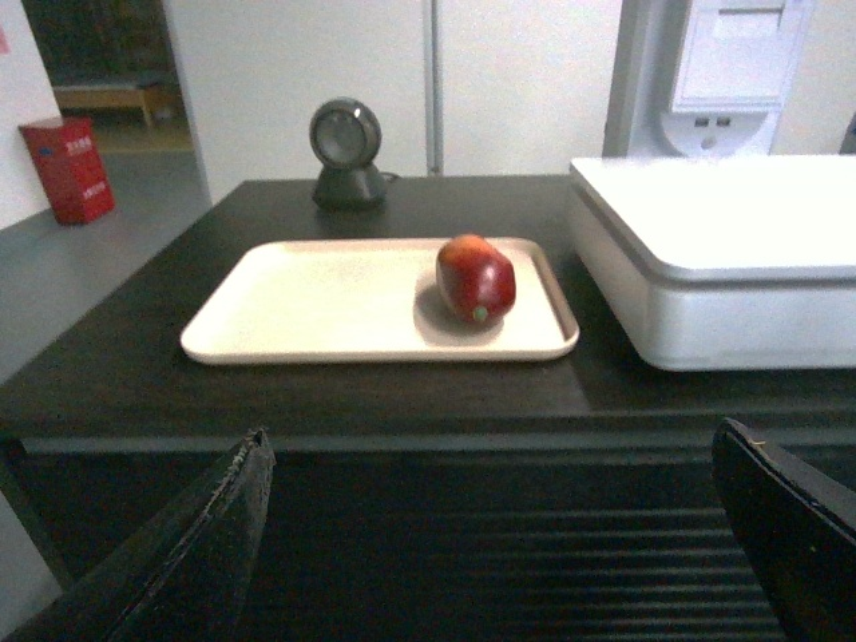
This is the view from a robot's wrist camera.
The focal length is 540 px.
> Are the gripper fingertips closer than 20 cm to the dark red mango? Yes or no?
no
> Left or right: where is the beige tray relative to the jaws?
left
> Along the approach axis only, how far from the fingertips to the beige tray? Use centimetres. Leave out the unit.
35.1
